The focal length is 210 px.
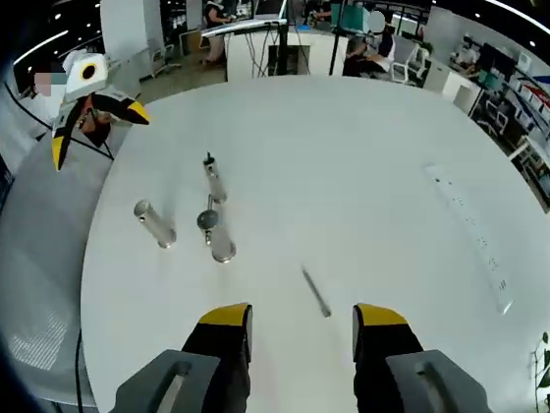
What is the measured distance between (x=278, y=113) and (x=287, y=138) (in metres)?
0.090

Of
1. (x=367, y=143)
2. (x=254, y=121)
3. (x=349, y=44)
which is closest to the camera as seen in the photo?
(x=367, y=143)

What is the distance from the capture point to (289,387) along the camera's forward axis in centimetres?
13.1

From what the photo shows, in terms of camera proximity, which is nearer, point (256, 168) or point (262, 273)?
point (262, 273)

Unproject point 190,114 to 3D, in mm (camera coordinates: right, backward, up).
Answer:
(-191, -402, 203)

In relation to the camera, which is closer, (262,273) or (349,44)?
(262,273)

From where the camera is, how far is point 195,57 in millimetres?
3241

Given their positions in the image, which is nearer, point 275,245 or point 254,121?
point 275,245

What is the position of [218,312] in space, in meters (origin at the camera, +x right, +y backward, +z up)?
(-0.029, -0.093, -0.053)

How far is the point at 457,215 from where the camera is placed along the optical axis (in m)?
0.236

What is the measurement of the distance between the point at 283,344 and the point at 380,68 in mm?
2567

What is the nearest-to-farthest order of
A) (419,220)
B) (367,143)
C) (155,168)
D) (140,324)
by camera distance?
(140,324), (419,220), (155,168), (367,143)

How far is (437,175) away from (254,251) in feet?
1.110

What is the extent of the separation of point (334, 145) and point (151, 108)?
1.610ft

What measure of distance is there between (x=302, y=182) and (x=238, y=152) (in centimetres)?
11.4

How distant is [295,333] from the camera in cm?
16.3

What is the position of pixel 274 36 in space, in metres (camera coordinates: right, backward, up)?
(-0.046, -1.467, 1.586)

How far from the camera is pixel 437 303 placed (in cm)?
16.4

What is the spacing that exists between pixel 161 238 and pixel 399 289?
264 millimetres

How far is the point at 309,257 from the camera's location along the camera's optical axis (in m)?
0.210

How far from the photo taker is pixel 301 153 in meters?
0.308

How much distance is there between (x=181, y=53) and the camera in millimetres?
3244

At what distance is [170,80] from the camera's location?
8.764ft
